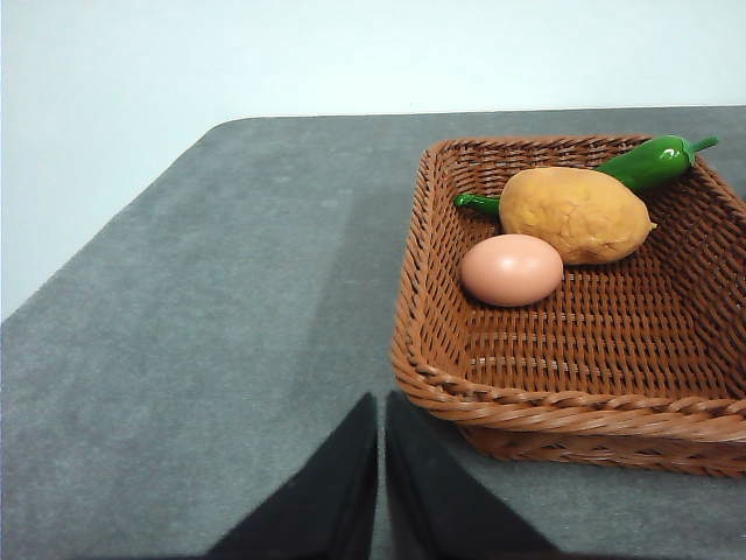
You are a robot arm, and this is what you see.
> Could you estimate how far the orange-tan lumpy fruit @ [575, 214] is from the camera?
32.2 cm
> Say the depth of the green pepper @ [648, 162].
36.3 cm
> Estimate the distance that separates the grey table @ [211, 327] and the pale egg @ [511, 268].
18.9 cm
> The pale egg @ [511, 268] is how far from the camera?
30.0 cm
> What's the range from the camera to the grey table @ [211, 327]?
33.7 cm
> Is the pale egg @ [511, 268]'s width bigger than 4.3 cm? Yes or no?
yes
